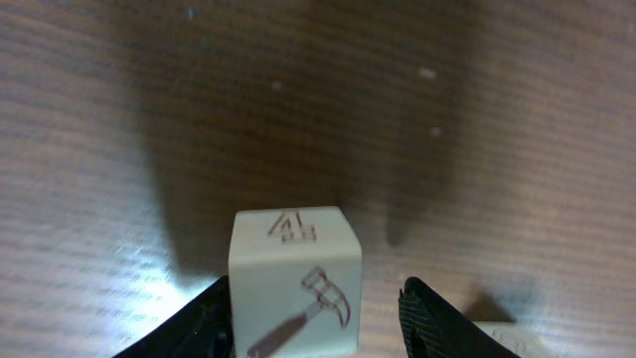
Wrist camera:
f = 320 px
tip-to-hammer block offset ... left by 0.5 cm / up by 2.2 cm / back by 1.5 cm
sideways offset of the hammer drawing from fingertips ... right by 0.4 cm
